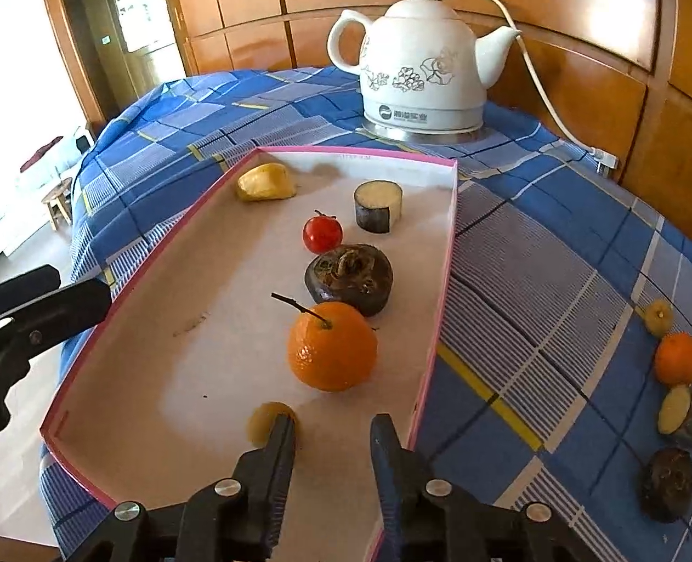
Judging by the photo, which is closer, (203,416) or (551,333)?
(203,416)

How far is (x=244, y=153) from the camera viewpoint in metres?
0.347

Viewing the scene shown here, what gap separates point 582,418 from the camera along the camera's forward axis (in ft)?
0.463

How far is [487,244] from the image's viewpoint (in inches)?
9.01

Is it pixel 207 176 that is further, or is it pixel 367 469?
pixel 207 176

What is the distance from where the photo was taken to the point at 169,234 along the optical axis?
21.9 centimetres

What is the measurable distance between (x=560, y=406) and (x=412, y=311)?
0.334 ft

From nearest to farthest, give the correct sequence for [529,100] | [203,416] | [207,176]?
[203,416]
[207,176]
[529,100]

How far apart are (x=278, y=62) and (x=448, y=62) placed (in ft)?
2.228

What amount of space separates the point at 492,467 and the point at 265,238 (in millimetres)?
211

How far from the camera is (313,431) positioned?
145mm

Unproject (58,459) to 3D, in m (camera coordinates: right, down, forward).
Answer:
(-0.148, 0.084, 0.107)

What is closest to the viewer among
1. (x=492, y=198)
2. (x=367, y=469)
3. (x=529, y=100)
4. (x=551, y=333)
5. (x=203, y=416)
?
(x=367, y=469)

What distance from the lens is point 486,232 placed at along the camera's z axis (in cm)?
23.8

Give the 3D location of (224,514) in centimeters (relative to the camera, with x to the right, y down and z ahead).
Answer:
(-2.8, 5.2, 5.9)

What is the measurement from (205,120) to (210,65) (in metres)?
0.832

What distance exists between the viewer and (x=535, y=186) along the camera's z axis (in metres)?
0.281

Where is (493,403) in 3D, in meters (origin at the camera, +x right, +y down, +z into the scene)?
(0.076, 0.060, 0.151)

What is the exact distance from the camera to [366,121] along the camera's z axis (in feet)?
1.287

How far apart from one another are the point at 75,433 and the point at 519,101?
60.8 cm

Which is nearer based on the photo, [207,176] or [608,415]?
[608,415]

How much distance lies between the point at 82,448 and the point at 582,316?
13.01 inches

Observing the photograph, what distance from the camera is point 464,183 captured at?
0.283 m
